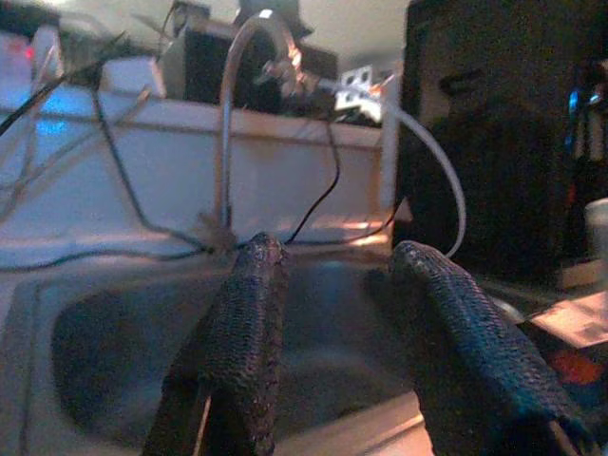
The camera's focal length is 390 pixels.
[request] Work out how far point x=405, y=64 is from the camera's viewpoint. Use a full sentence.
[reply] In camera coordinates, point x=405, y=64 has a depth of 656 mm.
[request] Tell which is farther away: point x=208, y=180 or point x=35, y=247. Use a full sentence.
[reply] In terms of distance to the camera, between point x=208, y=180 and point x=35, y=247 the larger belongs to point x=208, y=180.
[request] Range to point x=300, y=236? Use a full sentence.
[reply] The estimated depth of point x=300, y=236 from the camera is 712 mm.
[request] distance from camera to point x=104, y=218? Use a full sentence.
[reply] The depth of point x=104, y=218 is 536 mm.
[request] How far back from the lens is point x=557, y=278? Use a full sentence.
[reply] Point x=557, y=278 lies at roughly 486 mm from the camera.
